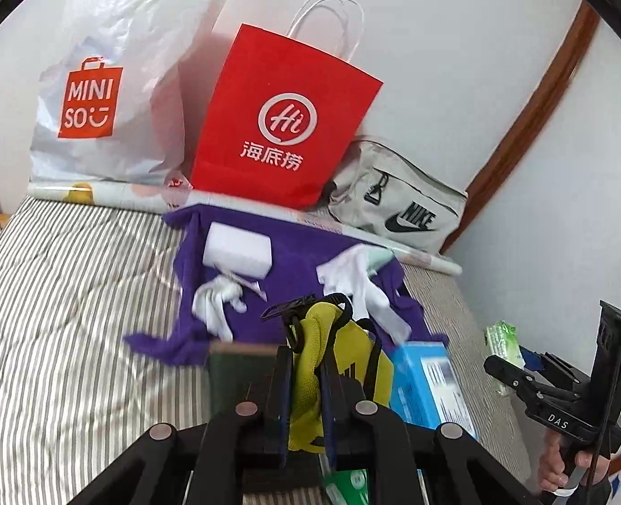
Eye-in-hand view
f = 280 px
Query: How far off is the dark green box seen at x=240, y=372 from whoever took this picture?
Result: 18.8 centimeters
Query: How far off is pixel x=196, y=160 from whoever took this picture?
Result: 39.2 centimeters
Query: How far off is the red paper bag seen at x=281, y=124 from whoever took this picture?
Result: 38.0 centimeters
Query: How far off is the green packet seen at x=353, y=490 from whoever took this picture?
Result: 19.4 centimeters
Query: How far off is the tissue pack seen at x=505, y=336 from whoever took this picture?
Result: 20.8 centimeters
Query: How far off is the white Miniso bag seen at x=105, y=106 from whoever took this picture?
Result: 22.6 centimeters
